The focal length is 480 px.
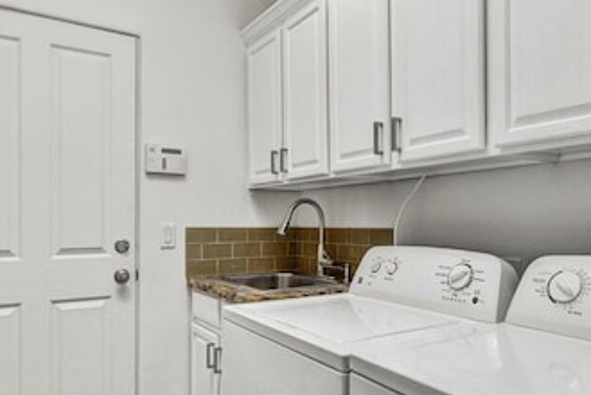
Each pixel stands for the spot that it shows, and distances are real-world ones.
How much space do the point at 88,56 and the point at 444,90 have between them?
167cm

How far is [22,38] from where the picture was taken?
84.2 inches

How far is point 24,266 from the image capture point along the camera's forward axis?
2.11 meters

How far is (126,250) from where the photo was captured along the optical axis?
2.31m

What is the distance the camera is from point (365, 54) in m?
1.72

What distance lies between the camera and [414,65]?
1.49 metres

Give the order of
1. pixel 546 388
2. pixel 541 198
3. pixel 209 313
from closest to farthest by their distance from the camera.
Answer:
1. pixel 546 388
2. pixel 541 198
3. pixel 209 313

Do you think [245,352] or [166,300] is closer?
[245,352]

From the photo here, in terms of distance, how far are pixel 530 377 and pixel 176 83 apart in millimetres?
2140

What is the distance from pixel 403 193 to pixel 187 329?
1.29m

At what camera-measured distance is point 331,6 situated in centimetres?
192

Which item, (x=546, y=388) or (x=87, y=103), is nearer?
(x=546, y=388)

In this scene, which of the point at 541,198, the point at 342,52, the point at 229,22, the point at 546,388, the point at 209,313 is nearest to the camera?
the point at 546,388

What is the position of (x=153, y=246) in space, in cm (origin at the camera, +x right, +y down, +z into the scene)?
(-68, 25, 238)

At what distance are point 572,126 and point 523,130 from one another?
0.13m

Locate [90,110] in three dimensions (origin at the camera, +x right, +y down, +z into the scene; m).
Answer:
(-0.93, -0.39, 2.27)

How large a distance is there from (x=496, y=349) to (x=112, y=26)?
7.08ft

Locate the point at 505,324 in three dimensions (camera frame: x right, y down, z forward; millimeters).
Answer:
(566, 340, 1236)

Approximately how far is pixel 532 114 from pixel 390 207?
0.94m

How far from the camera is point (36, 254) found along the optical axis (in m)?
2.13

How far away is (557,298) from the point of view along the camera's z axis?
112cm

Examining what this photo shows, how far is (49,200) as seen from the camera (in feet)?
7.10

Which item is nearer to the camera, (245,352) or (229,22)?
(245,352)
